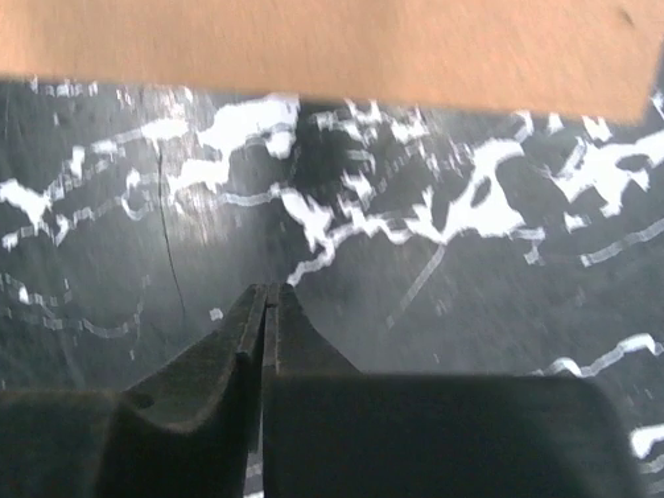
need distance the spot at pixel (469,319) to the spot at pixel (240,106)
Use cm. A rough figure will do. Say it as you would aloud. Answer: nine centimetres
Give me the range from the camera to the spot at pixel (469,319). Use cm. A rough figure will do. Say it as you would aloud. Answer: eighteen centimetres
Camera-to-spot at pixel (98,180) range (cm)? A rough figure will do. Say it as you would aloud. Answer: sixteen centimetres
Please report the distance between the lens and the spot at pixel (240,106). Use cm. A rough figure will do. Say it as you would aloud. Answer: sixteen centimetres
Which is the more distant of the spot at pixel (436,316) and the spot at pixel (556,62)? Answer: the spot at pixel (436,316)
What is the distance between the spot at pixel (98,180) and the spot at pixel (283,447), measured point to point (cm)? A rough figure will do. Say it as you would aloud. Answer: fifteen centimetres
